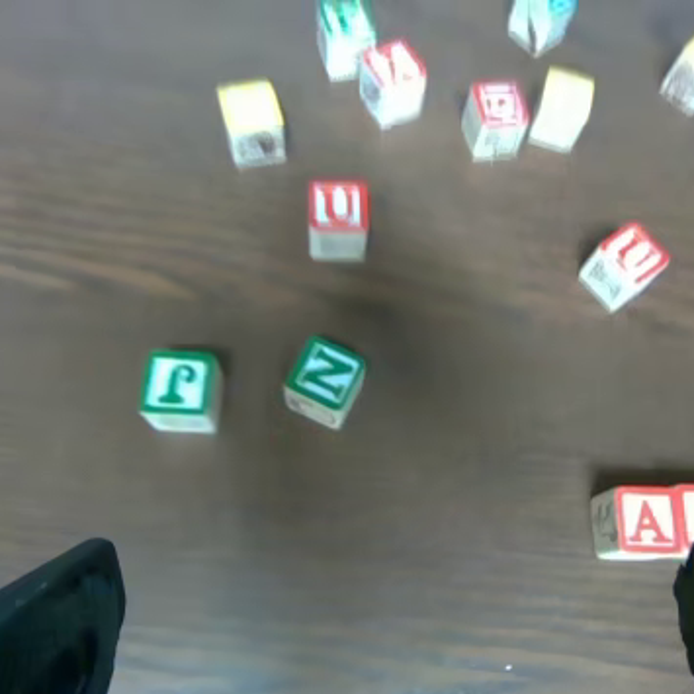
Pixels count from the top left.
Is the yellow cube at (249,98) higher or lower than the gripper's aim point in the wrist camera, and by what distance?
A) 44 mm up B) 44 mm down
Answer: A
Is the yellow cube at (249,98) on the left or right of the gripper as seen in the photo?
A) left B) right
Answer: A
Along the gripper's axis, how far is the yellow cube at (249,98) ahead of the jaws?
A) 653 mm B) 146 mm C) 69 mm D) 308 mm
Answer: D
